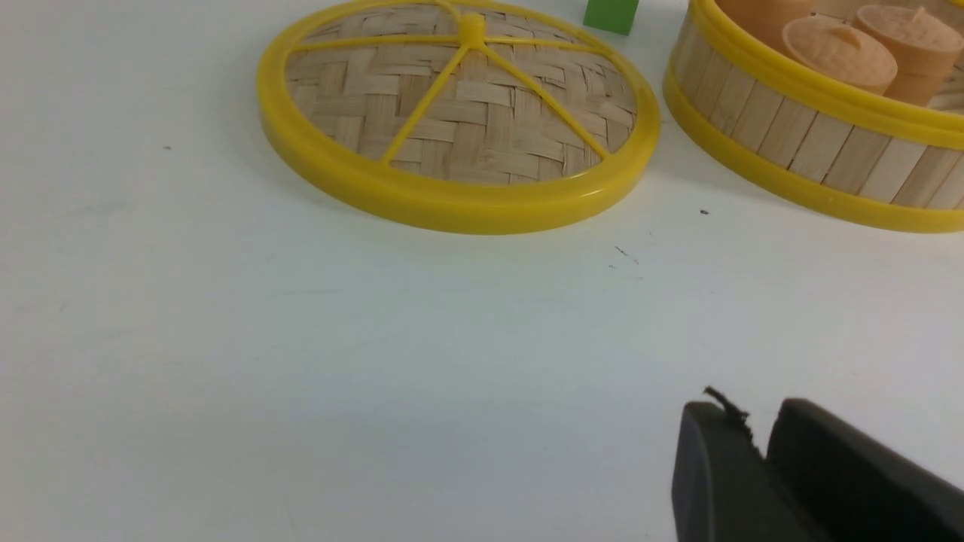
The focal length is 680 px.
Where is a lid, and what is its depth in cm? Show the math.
Pixel: (467, 95)
Edge pixels: (285, 112), (657, 119)
Size in pixels = sqrt((657 - 285)**2 + (119 - 112)**2) = 372 px
Actual size ~ 19.9 cm
Depth = focal length * actual size / size in pixels = 680 * 19.9 / 372 = 36.4 cm
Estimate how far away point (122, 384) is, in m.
0.235
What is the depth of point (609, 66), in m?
0.404
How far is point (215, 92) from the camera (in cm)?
37.1
